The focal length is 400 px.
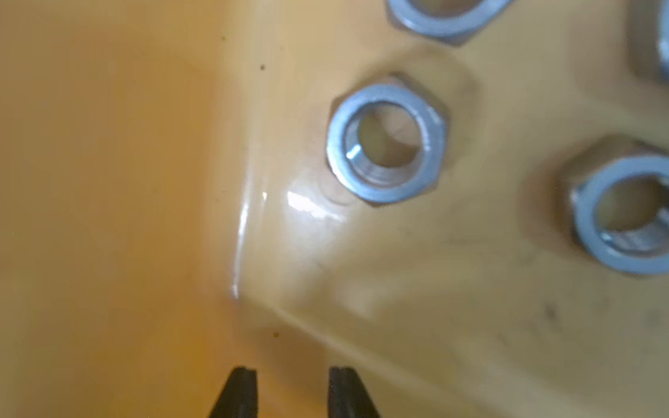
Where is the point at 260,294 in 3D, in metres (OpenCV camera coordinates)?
(-0.025, 0.025, 0.131)

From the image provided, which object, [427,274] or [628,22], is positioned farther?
[427,274]

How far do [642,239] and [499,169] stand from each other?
0.106ft

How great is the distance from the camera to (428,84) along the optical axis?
9.8cm

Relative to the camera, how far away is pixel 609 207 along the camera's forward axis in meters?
0.099

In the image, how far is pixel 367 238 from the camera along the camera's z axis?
11.8 centimetres

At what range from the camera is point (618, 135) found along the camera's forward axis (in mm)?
93

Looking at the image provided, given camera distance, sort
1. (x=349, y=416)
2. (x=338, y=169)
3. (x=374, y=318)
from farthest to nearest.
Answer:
(x=374, y=318) → (x=338, y=169) → (x=349, y=416)

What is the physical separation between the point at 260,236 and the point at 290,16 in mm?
62

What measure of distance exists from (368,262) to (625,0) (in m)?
0.080

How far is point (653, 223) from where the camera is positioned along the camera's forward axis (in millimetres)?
98

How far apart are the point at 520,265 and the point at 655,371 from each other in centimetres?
3.9

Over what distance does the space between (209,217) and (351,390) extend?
63 millimetres

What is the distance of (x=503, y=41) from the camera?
3.54 inches

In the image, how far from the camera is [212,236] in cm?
12.4

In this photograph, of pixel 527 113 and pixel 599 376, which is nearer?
pixel 527 113

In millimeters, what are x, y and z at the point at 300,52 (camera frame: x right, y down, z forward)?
(-9, -38, 101)

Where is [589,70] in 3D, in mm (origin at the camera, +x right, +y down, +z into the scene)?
(53, -28, 89)

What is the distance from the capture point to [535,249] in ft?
0.355

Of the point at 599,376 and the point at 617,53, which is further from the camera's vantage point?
the point at 599,376

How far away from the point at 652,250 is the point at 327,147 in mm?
75

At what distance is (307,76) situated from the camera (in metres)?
0.104

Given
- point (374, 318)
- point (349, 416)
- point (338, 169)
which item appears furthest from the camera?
point (374, 318)
